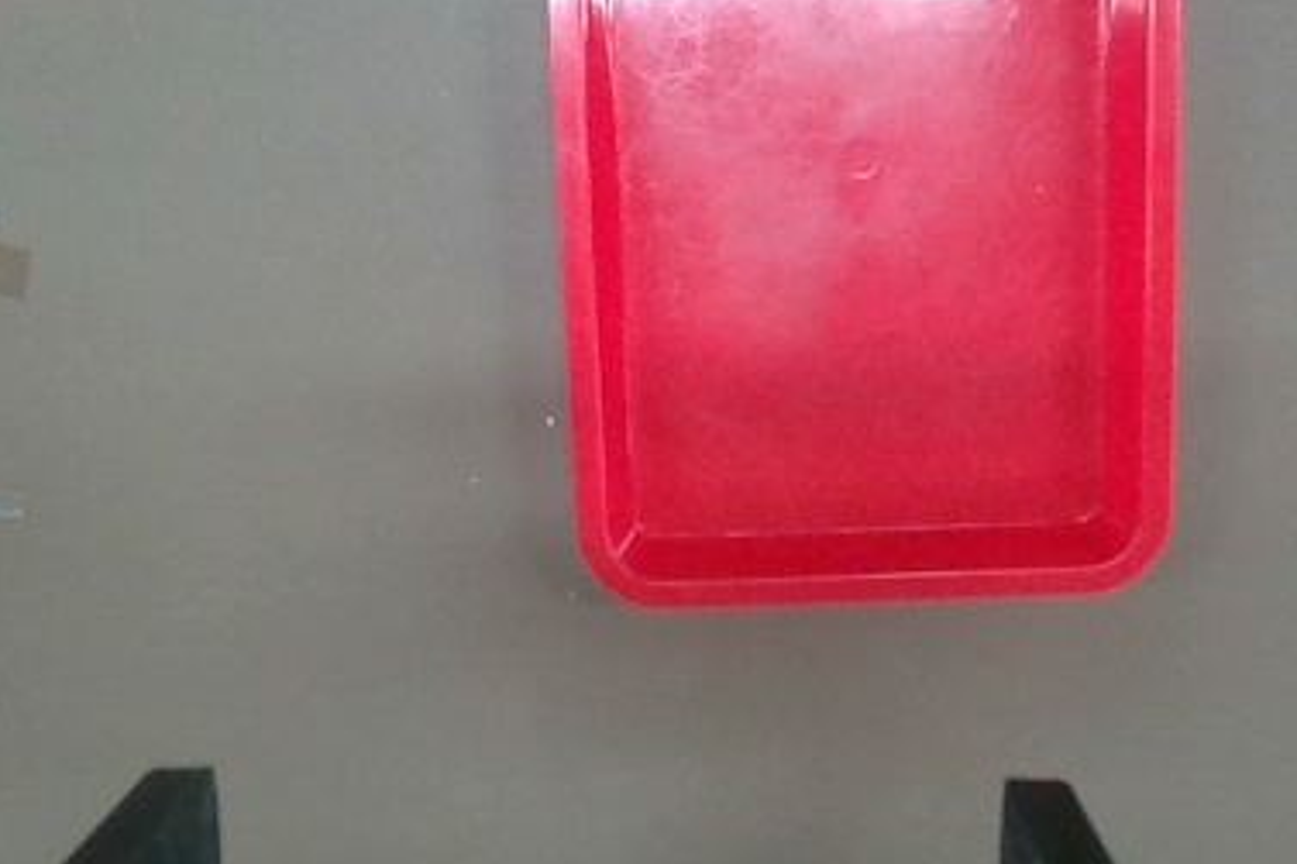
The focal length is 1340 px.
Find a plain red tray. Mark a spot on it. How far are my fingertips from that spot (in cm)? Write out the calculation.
Where the fingertips would meet: pixel (622, 807), depth ≈ 16.4 cm
Plain red tray: pixel (865, 60), depth ≈ 58.7 cm
Ahead = object depth - fingertip depth = 58.7 - 16.4 = 42.3 cm
Right of the fingertips ≈ 7.9 cm
Down from the fingertips ≈ -17.5 cm
Total distance = sqrt(ahead^2 + right^2 + down^2) = sqrt(42.3^2 + 7.9^2 + (-17.5)^2) = 46.5 cm
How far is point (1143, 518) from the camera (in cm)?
59.4
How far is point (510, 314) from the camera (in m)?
0.611
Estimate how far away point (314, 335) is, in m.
0.613
